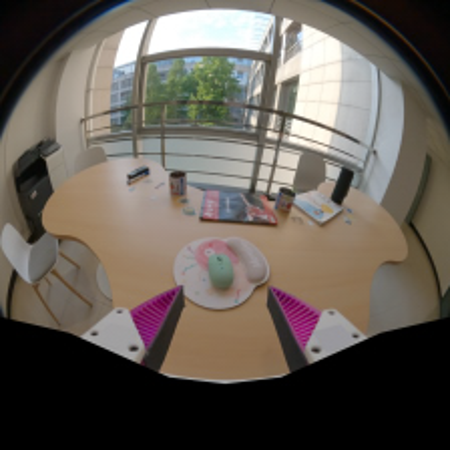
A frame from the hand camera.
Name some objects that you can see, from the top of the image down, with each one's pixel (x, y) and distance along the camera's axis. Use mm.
1. white chair: [95, 155]; 1181 mm
2. white chair: [310, 171]; 1476 mm
3. black cylindrical speaker: [344, 179]; 753 mm
4. mug: [177, 179]; 660 mm
5. mug: [284, 199]; 653 mm
6. magazine: [312, 203]; 768 mm
7. magazine: [217, 205]; 670 mm
8. green computer mouse: [219, 266]; 421 mm

